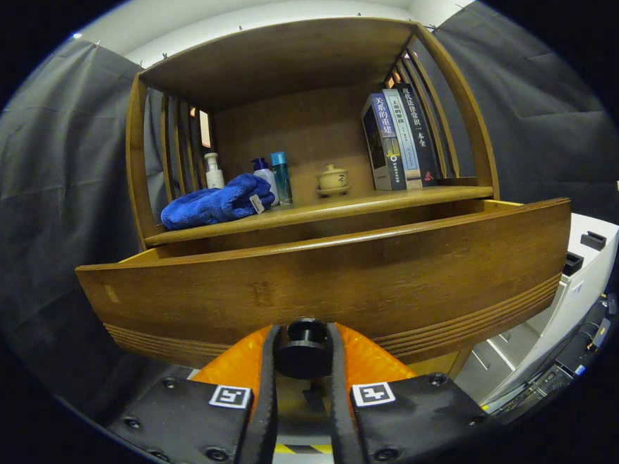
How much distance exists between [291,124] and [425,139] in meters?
0.38

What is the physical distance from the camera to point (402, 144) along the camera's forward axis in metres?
0.42

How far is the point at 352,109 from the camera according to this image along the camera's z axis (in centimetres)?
58.2

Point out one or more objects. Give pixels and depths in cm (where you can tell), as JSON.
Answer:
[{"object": "countertop", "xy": [333, 209], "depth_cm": 28.9}, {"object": "dark round knob", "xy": [302, 343]}]

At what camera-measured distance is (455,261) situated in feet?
0.45

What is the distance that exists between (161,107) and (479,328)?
0.69m

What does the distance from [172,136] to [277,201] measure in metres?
0.33

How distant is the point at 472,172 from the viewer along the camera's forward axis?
34.6cm

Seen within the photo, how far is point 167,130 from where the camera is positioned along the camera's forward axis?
0.39 meters

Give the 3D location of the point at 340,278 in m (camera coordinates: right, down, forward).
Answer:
(0.020, 0.035, 0.147)

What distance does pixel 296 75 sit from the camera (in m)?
0.47

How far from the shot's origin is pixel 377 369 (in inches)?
3.33

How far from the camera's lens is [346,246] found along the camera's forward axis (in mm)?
143

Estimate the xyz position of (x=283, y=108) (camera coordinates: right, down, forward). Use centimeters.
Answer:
(-7.6, -42.3, 59.8)

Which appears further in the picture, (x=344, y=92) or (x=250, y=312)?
(x=344, y=92)

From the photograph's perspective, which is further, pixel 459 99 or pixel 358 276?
pixel 459 99

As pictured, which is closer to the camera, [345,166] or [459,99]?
[459,99]

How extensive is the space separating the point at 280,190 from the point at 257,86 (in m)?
0.35
